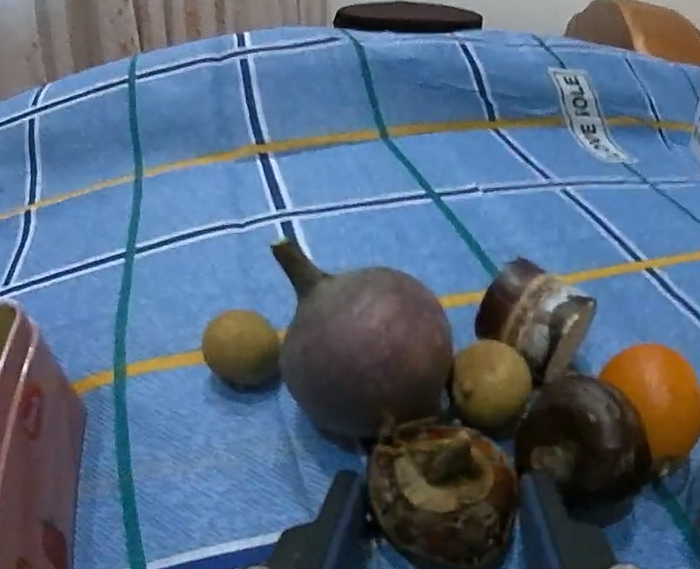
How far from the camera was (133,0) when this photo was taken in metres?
1.109

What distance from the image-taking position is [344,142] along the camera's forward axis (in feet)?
0.991

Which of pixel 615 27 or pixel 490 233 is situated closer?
pixel 490 233

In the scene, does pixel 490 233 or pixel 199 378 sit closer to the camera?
pixel 199 378

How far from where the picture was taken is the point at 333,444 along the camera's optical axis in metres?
0.143

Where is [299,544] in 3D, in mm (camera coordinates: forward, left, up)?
(87, 12, -50)

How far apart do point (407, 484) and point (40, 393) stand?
0.112 m

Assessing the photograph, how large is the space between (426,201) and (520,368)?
13.2 centimetres

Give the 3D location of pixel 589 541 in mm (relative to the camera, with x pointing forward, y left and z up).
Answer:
(77, -45, -49)

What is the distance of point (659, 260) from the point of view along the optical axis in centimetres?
21.0

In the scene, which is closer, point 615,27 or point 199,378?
point 199,378

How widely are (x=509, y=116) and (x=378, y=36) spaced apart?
109mm

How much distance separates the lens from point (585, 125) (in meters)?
0.330

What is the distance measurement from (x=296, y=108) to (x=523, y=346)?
0.226 m

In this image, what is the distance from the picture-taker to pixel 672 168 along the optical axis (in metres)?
0.303

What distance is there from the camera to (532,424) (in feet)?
0.389

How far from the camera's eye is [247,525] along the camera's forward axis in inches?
4.87

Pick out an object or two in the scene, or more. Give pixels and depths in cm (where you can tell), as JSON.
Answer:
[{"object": "orange", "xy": [655, 401], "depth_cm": 11.6}, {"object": "blue checked tablecloth", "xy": [374, 170], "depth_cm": 27.6}, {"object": "open pink tin box", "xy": [14, 453]}, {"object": "big purple fruit", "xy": [367, 352], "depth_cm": 12.0}]
